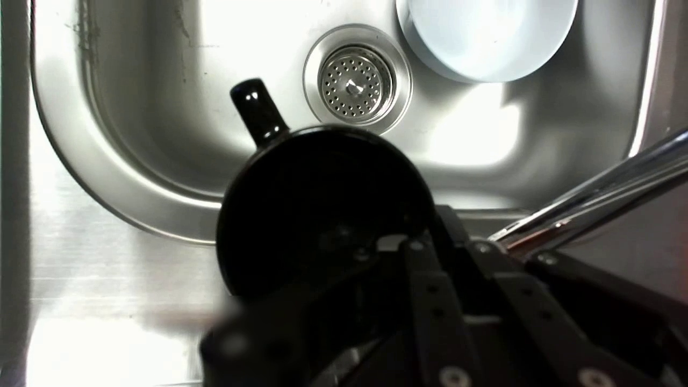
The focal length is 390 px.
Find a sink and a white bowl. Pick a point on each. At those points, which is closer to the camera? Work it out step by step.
Sink: at (107, 179), depth ≈ 23.8 cm
White bowl: at (486, 40), depth ≈ 44.9 cm
Comparison: 23.8 < 44.9
Closer to the camera: sink
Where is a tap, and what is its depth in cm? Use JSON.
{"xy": [596, 193], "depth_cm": 27.4}
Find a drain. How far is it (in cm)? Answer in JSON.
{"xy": [355, 86], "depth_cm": 43.7}
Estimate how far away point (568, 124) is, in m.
0.420
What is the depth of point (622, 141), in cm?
36.3
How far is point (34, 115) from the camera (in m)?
0.277
